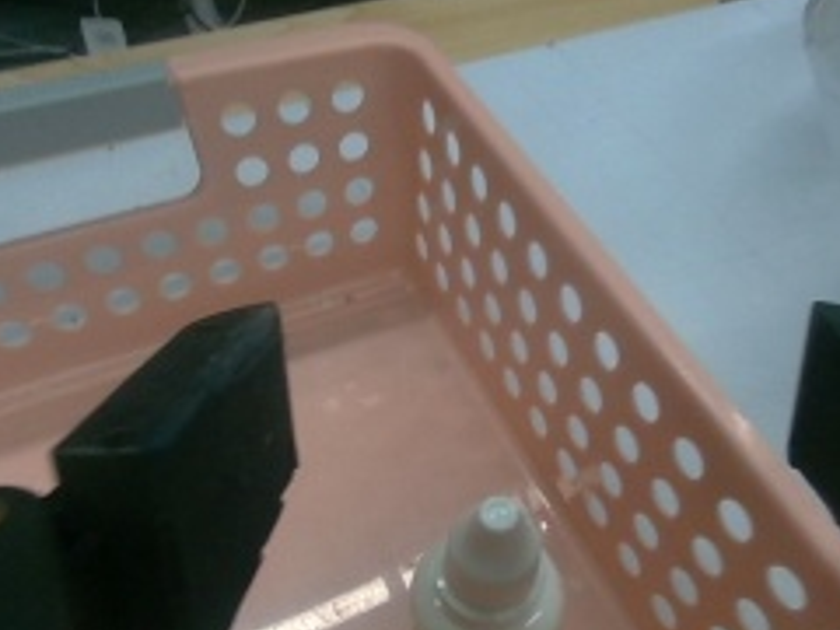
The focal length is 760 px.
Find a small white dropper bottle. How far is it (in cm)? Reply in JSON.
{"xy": [484, 582], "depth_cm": 12.8}
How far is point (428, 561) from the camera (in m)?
0.147
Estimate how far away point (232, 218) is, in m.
0.217
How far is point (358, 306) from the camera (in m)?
0.253
